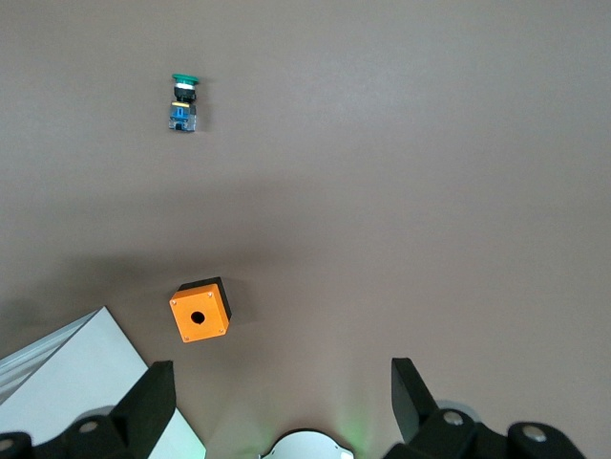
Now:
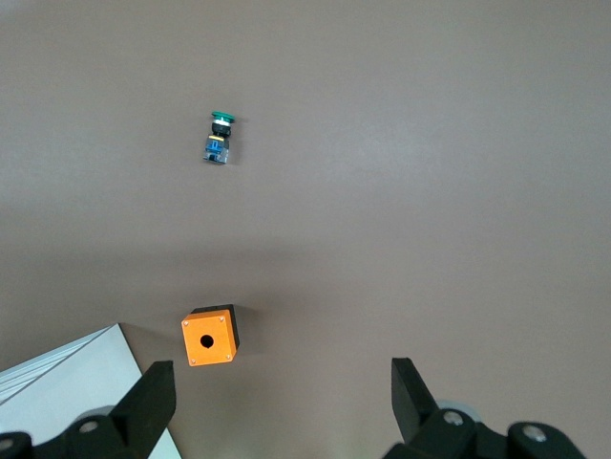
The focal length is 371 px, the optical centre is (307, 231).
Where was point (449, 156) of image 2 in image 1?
[434, 104]
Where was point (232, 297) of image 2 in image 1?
[219, 270]
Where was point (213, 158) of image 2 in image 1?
[180, 127]
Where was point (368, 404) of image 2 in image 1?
[364, 358]
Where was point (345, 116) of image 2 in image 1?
[319, 68]
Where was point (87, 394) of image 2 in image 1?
[84, 382]
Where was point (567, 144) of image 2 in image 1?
[558, 83]
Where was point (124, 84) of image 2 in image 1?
[67, 48]
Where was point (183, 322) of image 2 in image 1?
[171, 302]
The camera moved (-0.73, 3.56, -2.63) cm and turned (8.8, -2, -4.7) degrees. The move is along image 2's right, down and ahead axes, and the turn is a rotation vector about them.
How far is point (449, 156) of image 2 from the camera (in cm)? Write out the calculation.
In image 1: (434, 104)
Lens distortion: small
Without the rotation = (434, 104) rotated by (-8.8, 2, 4.7) degrees = (451, 175)
Parallax in y = 175 - 156 = 19 px
Pixels from centre = 175 - 231 = -56 px
Depth = (focal length × move down - pixels from centre × move ahead) / parallax = (371 × 3.56 - (-56) × (-2.63)) / 19 = (1320.76 - 147.28) / 19 = 1173.48 / 19 = 61.8 cm
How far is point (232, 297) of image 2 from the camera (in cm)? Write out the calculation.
In image 1: (219, 270)
Lens distortion: small
Without the rotation = (219, 270) rotated by (-8.8, 2, 4.7) degrees = (225, 321)
Parallax in y = 321 - 297 = 24 px
Pixels from centre = 321 - 231 = 90 px
Depth = (focal length × move down - pixels from centre × move ahead) / parallax = (371 × 3.56 - 90 × (-2.63)) / 24 = (1320.76 - (-236.7)) / 24 = 1557.46 / 24 = 64.9 cm
